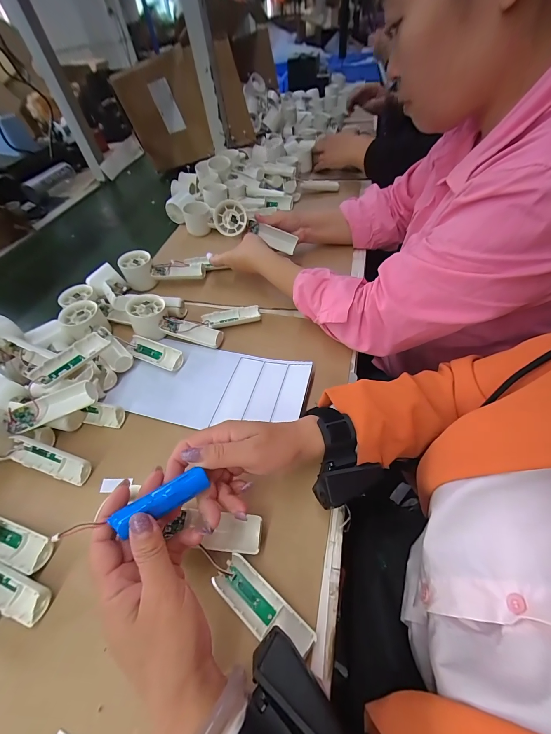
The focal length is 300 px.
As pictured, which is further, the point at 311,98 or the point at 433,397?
the point at 311,98

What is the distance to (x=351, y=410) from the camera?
31.5 centimetres

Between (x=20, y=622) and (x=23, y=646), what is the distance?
0.02 meters

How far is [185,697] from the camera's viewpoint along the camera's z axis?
0.593 feet

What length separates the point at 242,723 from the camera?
185 millimetres

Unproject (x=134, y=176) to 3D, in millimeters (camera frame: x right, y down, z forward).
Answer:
(-469, -635, 1000)

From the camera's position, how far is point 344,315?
388 millimetres

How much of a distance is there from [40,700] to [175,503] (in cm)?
19.8

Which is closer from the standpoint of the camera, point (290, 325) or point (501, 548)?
point (501, 548)

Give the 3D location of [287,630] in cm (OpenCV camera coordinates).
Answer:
(1.0, 22.3, 25.5)

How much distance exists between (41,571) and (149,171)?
3.617ft

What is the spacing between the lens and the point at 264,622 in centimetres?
26.0

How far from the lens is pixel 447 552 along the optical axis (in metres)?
0.23

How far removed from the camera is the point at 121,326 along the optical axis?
20.36 inches

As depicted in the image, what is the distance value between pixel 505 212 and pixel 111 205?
1184mm

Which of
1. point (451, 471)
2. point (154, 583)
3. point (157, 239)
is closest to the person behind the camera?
point (154, 583)

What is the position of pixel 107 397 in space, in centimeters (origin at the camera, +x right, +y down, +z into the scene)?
(-23.5, 4.2, 42.2)

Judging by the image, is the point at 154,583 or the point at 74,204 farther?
the point at 74,204

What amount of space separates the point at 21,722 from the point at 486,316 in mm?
552

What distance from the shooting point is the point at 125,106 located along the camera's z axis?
2.782 ft

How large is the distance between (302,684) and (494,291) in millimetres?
369

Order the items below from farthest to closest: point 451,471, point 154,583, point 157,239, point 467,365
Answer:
point 157,239 > point 467,365 > point 451,471 > point 154,583

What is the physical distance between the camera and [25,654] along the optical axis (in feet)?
0.86
